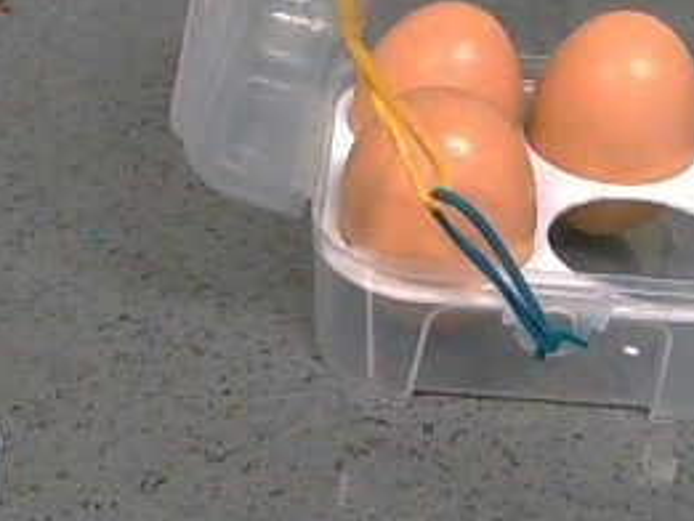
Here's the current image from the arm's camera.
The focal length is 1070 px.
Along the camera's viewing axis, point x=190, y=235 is 279 mm out.
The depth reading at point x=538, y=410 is 235 mm.
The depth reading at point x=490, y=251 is 213 mm.
